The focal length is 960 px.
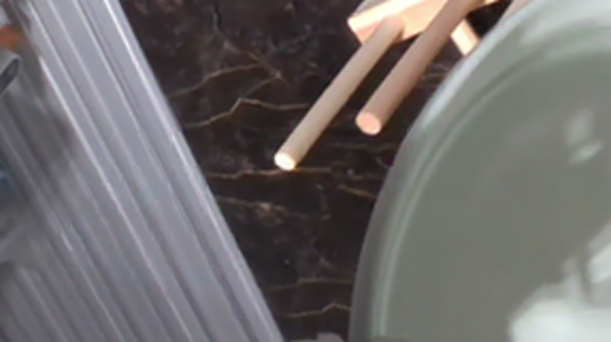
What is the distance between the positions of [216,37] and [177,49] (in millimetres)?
32

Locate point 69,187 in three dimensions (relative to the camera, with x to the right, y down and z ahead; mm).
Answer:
(-175, 13, 702)

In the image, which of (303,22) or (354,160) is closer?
(303,22)

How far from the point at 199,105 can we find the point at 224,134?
0.90 inches

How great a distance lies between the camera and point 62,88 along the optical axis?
631 mm

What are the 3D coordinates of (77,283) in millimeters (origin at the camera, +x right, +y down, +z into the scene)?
(-189, 94, 787)

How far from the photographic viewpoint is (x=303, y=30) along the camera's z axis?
1.577ft

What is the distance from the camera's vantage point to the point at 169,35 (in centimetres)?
53.5

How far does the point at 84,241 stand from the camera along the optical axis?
738 mm

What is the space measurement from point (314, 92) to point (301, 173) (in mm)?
60

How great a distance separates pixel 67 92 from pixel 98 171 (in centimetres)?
6.5

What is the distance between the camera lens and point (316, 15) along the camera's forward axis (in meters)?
0.47

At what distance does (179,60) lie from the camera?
54.3 centimetres

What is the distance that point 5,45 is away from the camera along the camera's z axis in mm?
607

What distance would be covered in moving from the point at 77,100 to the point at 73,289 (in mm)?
226

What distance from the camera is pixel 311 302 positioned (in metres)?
0.61

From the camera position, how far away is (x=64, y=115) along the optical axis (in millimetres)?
649

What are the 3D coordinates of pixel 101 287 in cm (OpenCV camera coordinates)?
(-16.4, 9.5, 76.7)

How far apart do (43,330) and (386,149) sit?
50.2 cm
